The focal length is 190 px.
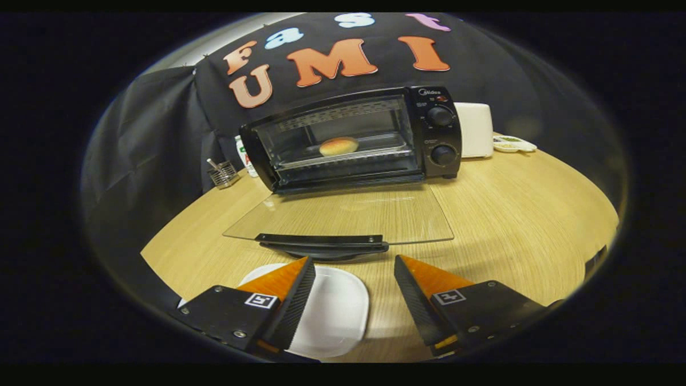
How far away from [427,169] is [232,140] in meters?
1.263

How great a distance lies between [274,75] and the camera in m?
0.768

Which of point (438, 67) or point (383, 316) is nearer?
point (383, 316)

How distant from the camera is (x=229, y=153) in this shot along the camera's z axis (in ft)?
3.803

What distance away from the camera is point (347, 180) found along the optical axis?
0.332 meters

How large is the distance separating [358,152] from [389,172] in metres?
0.071

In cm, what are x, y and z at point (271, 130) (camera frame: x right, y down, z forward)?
(-14.0, -13.9, 32.6)

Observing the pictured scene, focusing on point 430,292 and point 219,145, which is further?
point 219,145

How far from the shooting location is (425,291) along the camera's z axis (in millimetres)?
82

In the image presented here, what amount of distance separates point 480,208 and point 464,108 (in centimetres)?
24.8

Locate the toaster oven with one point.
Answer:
[353,138]

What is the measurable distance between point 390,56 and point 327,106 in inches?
28.59

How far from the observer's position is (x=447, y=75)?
2.031 ft

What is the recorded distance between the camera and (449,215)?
21.5cm

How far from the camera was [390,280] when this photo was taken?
0.503 ft

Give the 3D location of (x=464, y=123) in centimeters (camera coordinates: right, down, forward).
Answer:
(25.0, -16.9, 30.6)

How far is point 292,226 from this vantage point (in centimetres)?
28.7

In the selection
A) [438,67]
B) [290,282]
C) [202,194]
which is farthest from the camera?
[202,194]
